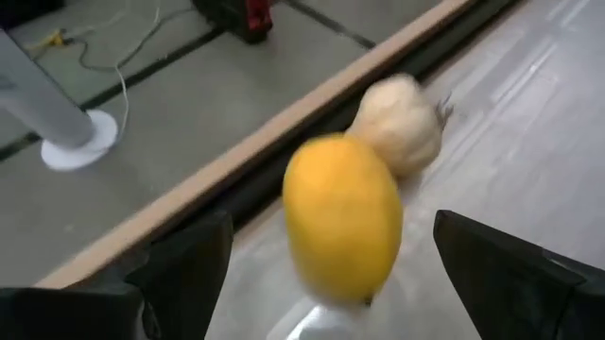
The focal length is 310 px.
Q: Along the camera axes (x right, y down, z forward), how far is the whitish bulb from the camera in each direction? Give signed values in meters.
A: [0.041, -0.022, 0.131]
